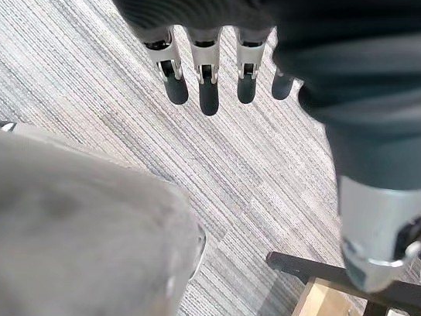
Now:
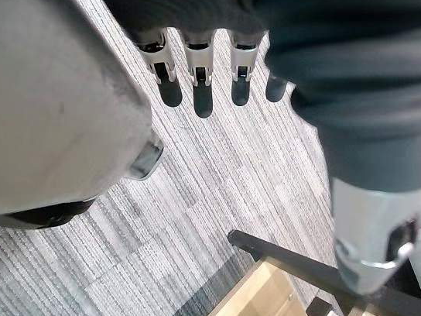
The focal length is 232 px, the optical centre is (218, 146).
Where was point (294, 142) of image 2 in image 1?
[308, 142]
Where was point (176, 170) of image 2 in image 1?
[197, 204]
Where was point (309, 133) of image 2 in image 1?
[321, 130]
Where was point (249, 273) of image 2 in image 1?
[303, 298]
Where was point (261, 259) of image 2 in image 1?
[310, 281]
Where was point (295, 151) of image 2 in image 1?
[311, 152]
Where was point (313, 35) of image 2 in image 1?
on the gripper
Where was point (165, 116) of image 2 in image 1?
[173, 152]
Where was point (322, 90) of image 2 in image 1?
on the gripper
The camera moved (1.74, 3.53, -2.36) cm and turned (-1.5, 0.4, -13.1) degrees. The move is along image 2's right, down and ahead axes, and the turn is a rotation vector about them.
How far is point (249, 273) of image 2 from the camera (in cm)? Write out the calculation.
Match in image 1: (303, 298)
Lens distortion: small
Corrected for the turn = (303, 298) rotated by (1.5, -0.4, 13.1) degrees = (264, 304)
Parallax in y = 304 - 273 = 31 px
Pixels from centre = 304 - 146 = 158 px
Depth = (focal length · move down - pixels from centre · move ahead) / parallax = (232 · 3.53 - 158 · (-2.36)) / 31 = (818.96 - (-372.88)) / 31 = 1191.84 / 31 = 38.4 cm
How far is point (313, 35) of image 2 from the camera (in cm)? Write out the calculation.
Match in image 1: it moves with the camera, so can't triangulate
Depth ≈ 4.2 cm
